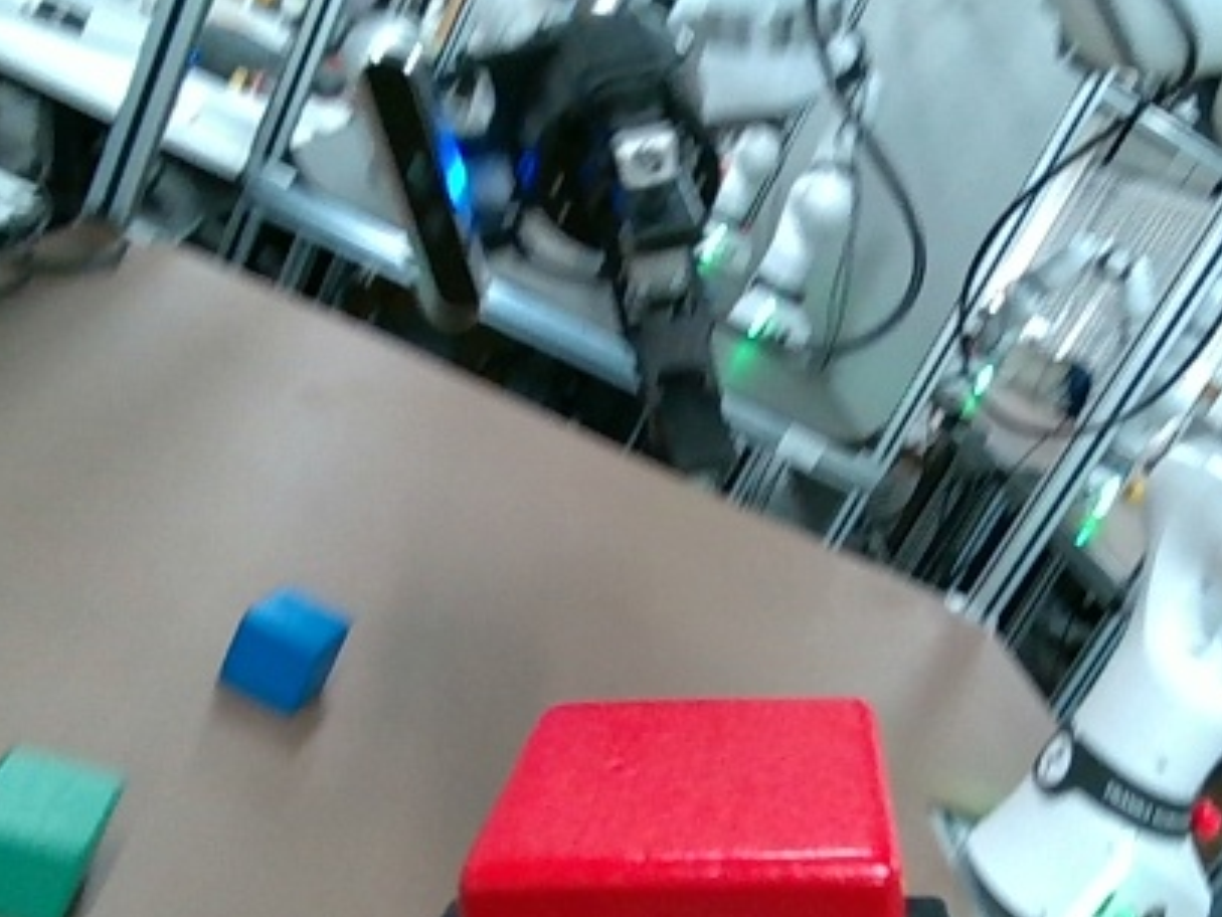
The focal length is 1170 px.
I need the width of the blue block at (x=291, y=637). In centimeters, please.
I'd say 5.7 cm.

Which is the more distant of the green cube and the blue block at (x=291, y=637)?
The blue block sits farther back.

